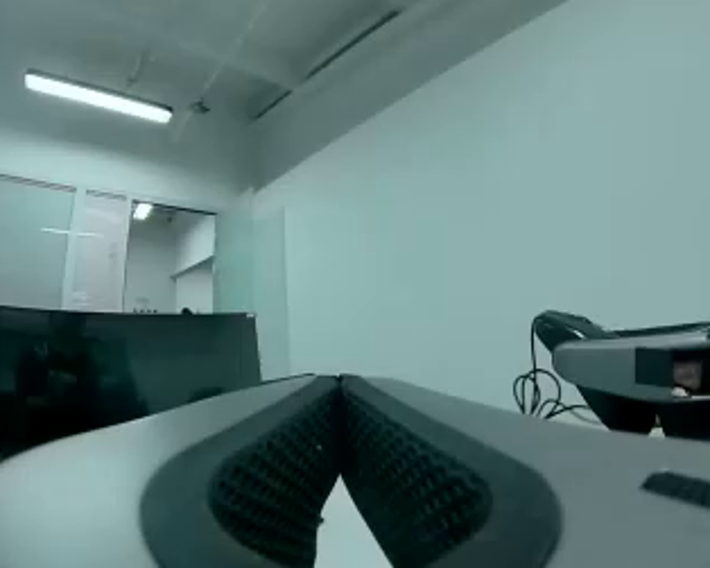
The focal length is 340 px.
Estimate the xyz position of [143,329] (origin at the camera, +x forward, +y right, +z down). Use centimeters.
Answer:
(80.1, -53.7, 13.4)

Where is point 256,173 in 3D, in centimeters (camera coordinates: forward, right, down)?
(422.8, -131.1, -144.4)

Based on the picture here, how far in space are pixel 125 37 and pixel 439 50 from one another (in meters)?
3.116

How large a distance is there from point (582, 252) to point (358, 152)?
1730 millimetres

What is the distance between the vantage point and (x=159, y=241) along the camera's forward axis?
3.632 meters

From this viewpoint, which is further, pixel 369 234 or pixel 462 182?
pixel 369 234

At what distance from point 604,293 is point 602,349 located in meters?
1.586

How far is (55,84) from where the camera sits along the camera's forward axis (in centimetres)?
189.5

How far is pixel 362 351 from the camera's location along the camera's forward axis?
8.035ft

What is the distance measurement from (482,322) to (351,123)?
2.248 metres

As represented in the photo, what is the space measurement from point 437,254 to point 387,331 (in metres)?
0.621

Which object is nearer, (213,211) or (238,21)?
(238,21)

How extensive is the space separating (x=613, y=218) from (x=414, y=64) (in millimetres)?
2087

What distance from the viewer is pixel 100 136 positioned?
2.915 metres

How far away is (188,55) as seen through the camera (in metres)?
2.903

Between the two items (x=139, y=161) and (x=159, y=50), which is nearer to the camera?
(x=159, y=50)

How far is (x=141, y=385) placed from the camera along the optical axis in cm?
77.6

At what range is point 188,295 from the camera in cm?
388.5

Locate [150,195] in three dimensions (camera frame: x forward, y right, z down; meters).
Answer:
(3.334, -2.282, -0.911)

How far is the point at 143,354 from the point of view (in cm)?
79.2

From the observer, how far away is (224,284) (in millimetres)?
3632
